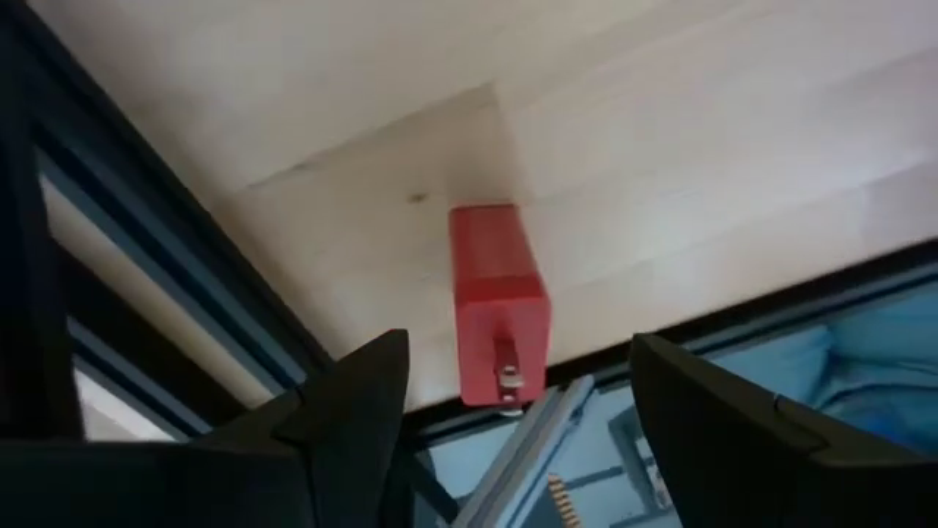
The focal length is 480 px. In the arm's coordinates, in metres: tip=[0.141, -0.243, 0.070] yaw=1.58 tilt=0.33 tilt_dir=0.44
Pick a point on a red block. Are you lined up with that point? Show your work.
Red block: at (500, 294)
Spot straight below the gripper: (490, 259)
Gap right in the picture ~ 0.001 m
Gap up in the picture ~ -0.005 m
Picture right, in the arm's axes = (cos(yaw), sin(yaw)) = (cos(1.58), sin(1.58)) = (-0.009, 1.000)
Picture up, in the arm's axes = (-sin(yaw), cos(yaw)) = (-1.000, -0.009)
Move = gap right * picture right + gap up * picture up = 0.001 * (-0.009, 1.000) + (-0.005) * (-1.000, -0.009) = (0.005, 0.001) m
Goal = tip + move = (0.141, -0.243) + (0.005, 0.001) = (0.146, -0.242) m
Length of the move = sqrt(0.005**2 + 0.001**2) = 0.005 m
Lined up (within 0.02 m)? 0.005 < 0.02, so yes
